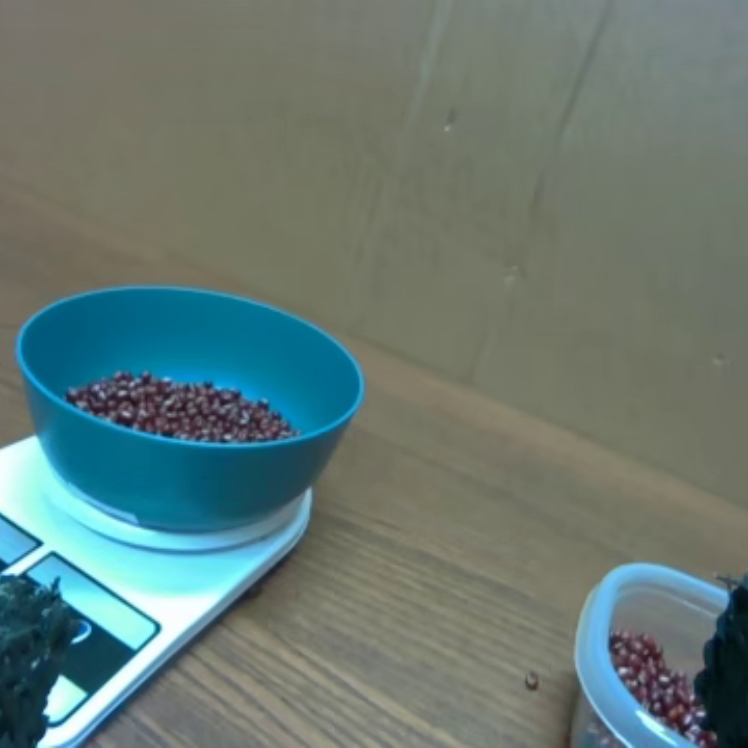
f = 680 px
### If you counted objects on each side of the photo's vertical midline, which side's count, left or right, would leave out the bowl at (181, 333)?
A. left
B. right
B

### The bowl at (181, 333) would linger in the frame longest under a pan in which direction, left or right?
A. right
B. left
B

